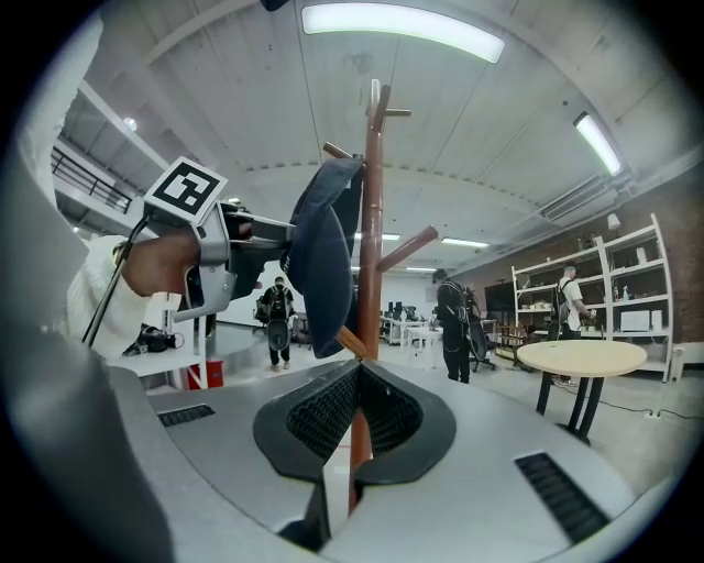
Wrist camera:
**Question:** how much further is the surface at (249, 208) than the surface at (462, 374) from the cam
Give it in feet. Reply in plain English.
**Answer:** 1.5 feet more distance.

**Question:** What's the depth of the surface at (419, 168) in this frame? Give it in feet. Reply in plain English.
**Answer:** The depth is 5.9 feet.

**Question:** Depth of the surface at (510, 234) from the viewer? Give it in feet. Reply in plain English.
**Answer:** Around 9.7 feet.

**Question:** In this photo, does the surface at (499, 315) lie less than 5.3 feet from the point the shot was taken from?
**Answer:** Nope.

